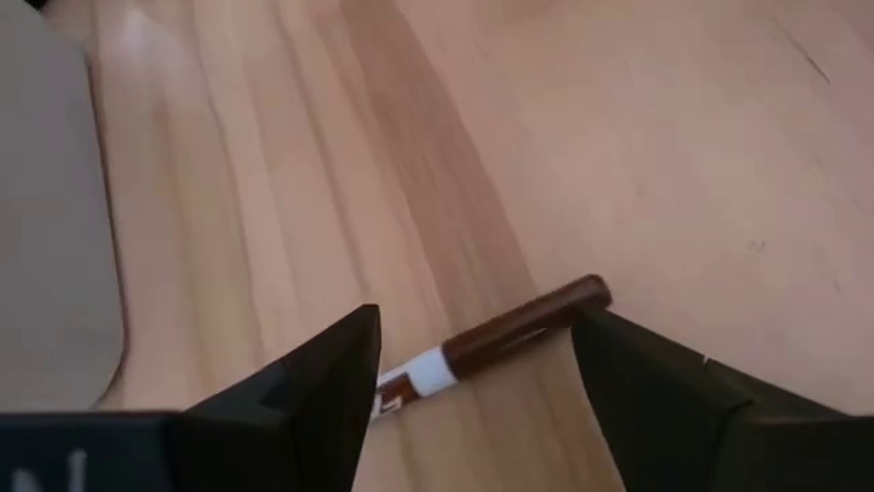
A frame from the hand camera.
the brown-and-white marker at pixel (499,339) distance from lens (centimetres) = 11.7
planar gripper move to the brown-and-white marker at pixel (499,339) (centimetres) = 0.5 to the right / 0.7 down
